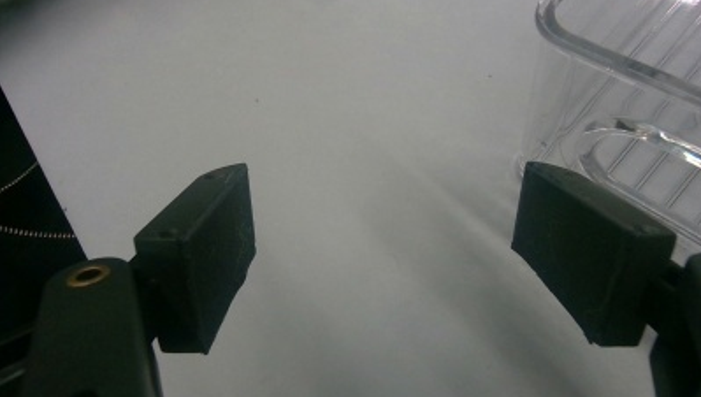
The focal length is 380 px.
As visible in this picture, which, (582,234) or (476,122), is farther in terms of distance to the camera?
(476,122)

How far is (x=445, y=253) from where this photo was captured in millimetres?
136

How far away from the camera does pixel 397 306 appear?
5.30 inches

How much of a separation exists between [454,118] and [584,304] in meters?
0.097

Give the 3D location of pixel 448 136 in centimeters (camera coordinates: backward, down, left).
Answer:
(-15.4, -2.5, -4.0)

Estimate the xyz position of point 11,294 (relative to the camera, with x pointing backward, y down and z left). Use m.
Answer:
(-0.203, 0.050, 0.178)

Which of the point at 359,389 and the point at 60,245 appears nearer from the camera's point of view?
the point at 359,389

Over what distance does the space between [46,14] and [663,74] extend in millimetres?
394

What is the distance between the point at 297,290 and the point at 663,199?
0.424 feet

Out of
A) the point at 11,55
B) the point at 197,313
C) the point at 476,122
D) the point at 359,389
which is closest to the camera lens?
the point at 197,313

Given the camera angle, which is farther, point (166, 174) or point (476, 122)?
point (166, 174)

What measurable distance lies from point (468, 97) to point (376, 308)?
93 mm

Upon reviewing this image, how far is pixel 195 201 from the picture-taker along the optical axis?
0.272 feet

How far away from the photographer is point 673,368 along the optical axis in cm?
6.0

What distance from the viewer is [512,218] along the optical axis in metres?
0.134

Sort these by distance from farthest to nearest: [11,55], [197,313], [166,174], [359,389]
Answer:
[11,55]
[166,174]
[359,389]
[197,313]

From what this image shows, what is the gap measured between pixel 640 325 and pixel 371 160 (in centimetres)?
10.9

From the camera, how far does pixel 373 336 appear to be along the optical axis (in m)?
0.133

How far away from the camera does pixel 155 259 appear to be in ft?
0.229

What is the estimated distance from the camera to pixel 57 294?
6.4cm

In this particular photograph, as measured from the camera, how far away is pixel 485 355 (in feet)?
0.395

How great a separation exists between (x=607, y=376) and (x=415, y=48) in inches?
5.74

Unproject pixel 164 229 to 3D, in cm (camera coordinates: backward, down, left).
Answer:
(-7.1, 0.6, 3.5)
